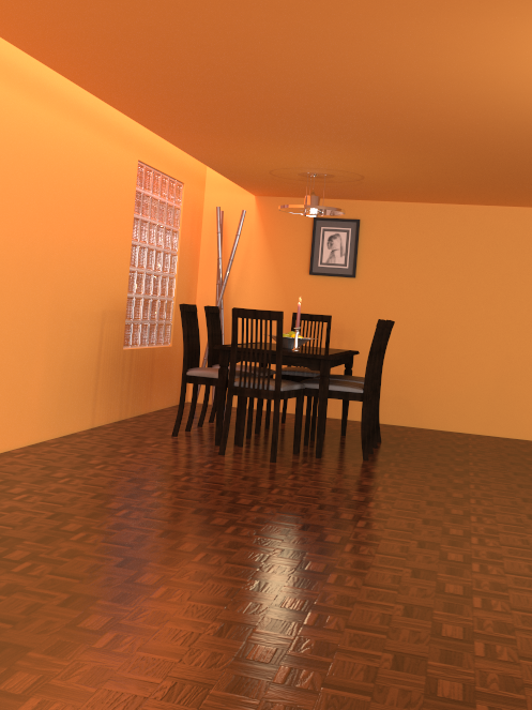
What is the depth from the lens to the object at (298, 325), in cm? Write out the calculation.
Edge pixels: (300, 298), (296, 347)
True size across the line of sight ≈ 32.0 cm
Apparent size = √((300 - 296)² + (347 - 298)²) = 49 px
Focal length ≈ 950 px
Distance from the camera = focal length · true size / apparent size = 950 · 32.0 / 49 = 620.4 cm
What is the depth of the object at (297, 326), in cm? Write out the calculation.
Edge pixels: (298, 296), (295, 349)
True size across the line of sight ≈ 31.4 cm
Apparent size = √((298 - 295)² + (349 - 296)²) = 53 px
Distance from the camera = focal length · true size / apparent size = 950 · 31.4 / 53 = 562.8 cm
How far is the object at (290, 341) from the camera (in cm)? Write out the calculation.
Edge pixels: (268, 338), (311, 343)
True size across the line of sight ≈ 26.9 cm
Apparent size = √((311 - 268)² + (343 - 338)²) = 43 px
Distance from the camera = focal length · true size / apparent size = 950 · 26.9 / 43 = 594.3 cm
